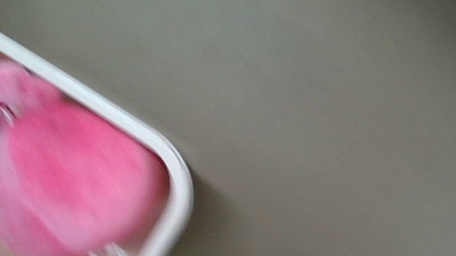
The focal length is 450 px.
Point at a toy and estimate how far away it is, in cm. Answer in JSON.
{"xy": [71, 186], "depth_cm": 40.5}
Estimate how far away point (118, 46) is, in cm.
54.0
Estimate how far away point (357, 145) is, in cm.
54.4
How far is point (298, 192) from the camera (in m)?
0.55
